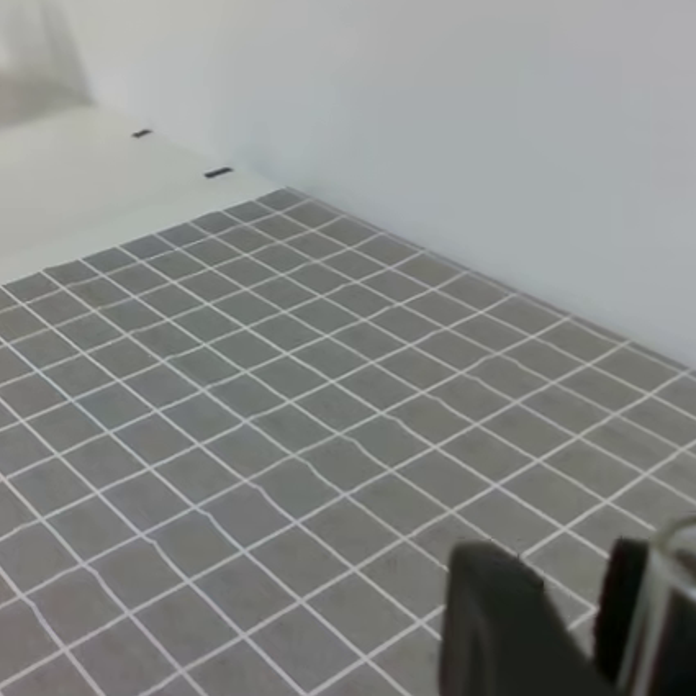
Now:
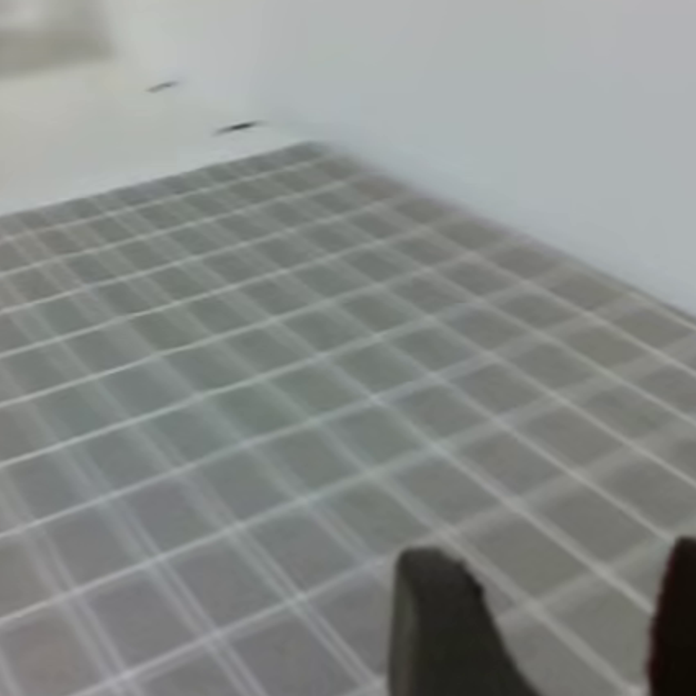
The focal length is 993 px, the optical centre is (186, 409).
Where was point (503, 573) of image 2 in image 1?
[497, 544]
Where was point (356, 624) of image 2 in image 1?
[400, 587]
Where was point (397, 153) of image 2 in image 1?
[362, 202]
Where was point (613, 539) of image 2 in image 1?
[570, 514]
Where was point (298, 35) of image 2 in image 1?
[271, 101]
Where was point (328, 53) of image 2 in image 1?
[299, 117]
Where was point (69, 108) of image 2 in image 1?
[62, 158]
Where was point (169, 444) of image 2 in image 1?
[231, 461]
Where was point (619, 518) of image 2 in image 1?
[573, 498]
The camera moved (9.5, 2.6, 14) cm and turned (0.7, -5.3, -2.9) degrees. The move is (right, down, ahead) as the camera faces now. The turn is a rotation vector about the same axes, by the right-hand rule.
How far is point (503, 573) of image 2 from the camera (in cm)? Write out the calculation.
In image 1: (497, 544)
Lens distortion: small
With the camera's turn undone = (497, 544) rotated by (-0.7, 5.3, 2.9) degrees = (594, 580)
Parallax in x = 594 - 503 = 91 px
Pixels from centre = 594 - 186 = 408 px
Depth = (focal length * move right - pixels from centre * move ahead) / parallax = (993 * 9.5 - 408 * 14) / 91 = (9433.5 - 5712) / 91 = 3721.5 / 91 = 40.9 cm
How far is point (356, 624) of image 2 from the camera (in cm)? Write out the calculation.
In image 1: (400, 587)
Lens distortion: small
With the camera's turn undone = (400, 587) rotated by (-0.7, 5.3, 2.9) degrees = (489, 617)
Parallax in x = 489 - 356 = 133 px
Pixels from centre = 489 - 186 = 303 px
Depth = (focal length * move right - pixels from centre * move ahead) / parallax = (993 * 9.5 - 303 * 14) / 133 = (9433.5 - 4242) / 133 = 5191.5 / 133 = 39.0 cm
